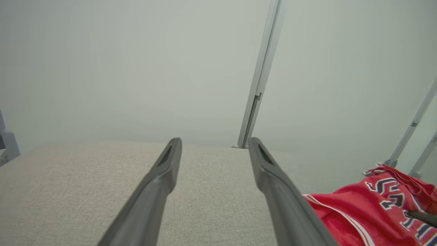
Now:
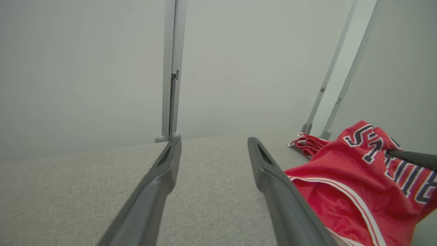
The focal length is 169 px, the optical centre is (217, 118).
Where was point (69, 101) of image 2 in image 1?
[183, 108]
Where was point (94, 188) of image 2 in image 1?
[212, 166]
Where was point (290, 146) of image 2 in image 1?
[366, 174]
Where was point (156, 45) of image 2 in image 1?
[247, 73]
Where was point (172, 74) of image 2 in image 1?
[255, 96]
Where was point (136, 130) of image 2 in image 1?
[220, 136]
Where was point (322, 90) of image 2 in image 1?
[413, 124]
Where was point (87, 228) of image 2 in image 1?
[215, 187]
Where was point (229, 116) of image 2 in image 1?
[300, 138]
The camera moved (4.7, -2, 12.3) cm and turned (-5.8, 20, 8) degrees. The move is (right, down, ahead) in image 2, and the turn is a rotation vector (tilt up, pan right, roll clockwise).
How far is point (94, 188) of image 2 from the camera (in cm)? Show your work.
In image 1: (212, 166)
Lens distortion: small
Corrected for the turn = (212, 166) rotated by (5.8, -20, -8) degrees = (157, 155)
Parallax in x = 157 − 94 = 63 px
Pixels from centre = 157 − 217 = -60 px
Depth = (focal length × move right − pixels from centre × move ahead) ÷ parallax = (169 × 4.7 − (-60) × 12.3) ÷ 63 = (794.3 − (-738)) ÷ 63 = 1532.3 ÷ 63 = 24.3 cm
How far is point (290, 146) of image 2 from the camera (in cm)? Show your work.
In image 1: (366, 174)
Lens distortion: too large to triangulate
Estimated depth ≈ 47.2 cm
